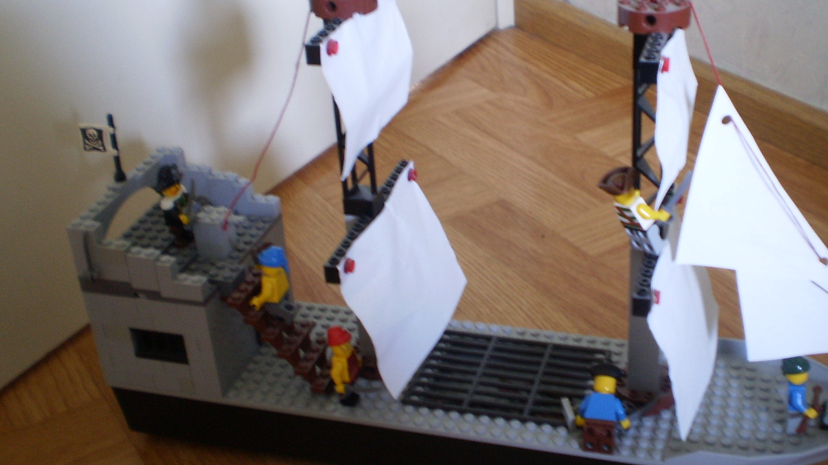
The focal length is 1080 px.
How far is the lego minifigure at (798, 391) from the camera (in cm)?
52.9
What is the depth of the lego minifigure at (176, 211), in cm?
57.0
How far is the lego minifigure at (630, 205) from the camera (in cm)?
49.4
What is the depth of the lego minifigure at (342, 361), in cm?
55.4
